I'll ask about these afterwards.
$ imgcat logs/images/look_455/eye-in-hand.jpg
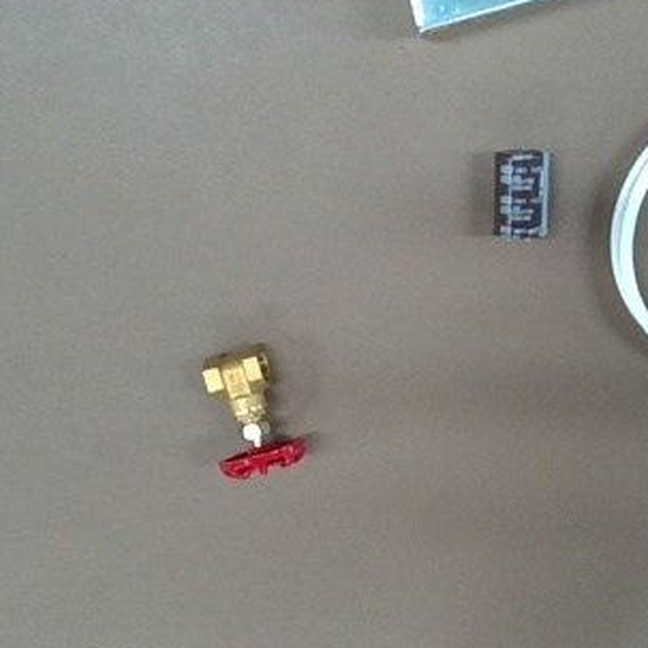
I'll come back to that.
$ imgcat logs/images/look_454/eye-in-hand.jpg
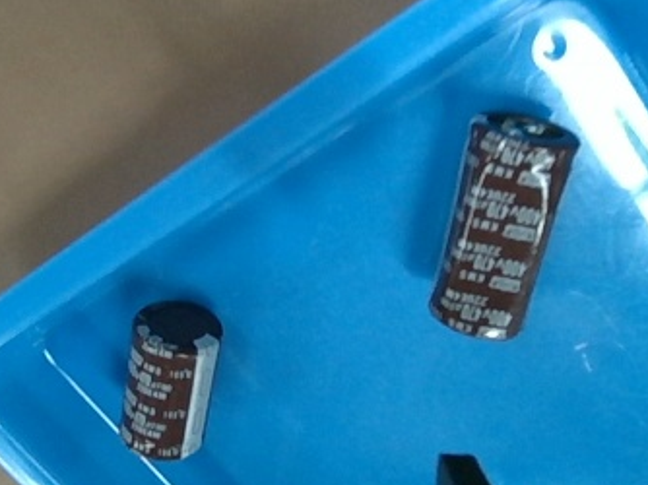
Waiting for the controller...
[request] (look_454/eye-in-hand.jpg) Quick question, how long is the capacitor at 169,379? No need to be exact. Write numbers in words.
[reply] five centimetres
